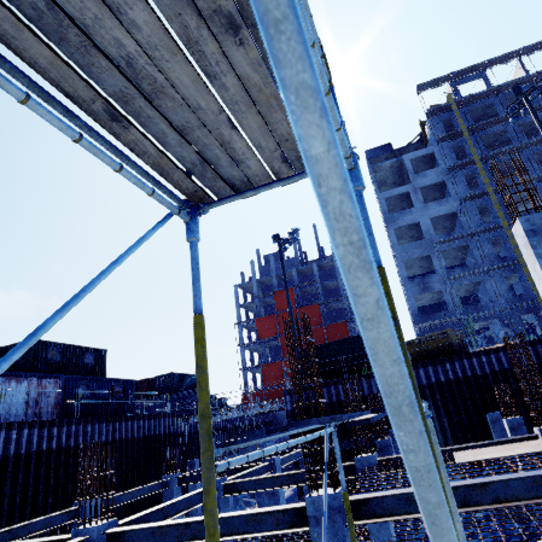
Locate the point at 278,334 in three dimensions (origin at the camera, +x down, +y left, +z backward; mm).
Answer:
(11794, -1615, -73450)

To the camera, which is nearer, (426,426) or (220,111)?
(426,426)

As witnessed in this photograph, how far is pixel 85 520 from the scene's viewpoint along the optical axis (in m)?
8.51

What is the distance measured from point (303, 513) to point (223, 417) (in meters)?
29.0

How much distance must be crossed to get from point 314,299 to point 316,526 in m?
66.4

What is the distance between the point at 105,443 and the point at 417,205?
118 feet

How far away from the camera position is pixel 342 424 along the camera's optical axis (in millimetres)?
23533

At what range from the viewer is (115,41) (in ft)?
6.63

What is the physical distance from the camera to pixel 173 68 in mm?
2204

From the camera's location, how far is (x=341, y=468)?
6.15m

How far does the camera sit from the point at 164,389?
1727 inches

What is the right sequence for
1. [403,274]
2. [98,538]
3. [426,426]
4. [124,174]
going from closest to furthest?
1. [426,426]
2. [124,174]
3. [98,538]
4. [403,274]

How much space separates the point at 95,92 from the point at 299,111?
7.52ft

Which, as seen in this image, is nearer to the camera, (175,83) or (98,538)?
(175,83)

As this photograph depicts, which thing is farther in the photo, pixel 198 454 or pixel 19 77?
pixel 198 454

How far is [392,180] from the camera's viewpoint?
48.5 meters

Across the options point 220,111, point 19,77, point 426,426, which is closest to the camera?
point 19,77

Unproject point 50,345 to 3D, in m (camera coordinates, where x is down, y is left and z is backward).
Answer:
(4.61, 13.81, -25.81)

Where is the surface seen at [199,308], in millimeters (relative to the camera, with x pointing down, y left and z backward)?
(296, 572, -3245)

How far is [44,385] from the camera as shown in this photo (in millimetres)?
21903

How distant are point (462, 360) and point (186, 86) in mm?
23715

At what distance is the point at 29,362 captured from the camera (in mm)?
24256

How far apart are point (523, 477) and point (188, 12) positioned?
24.6ft
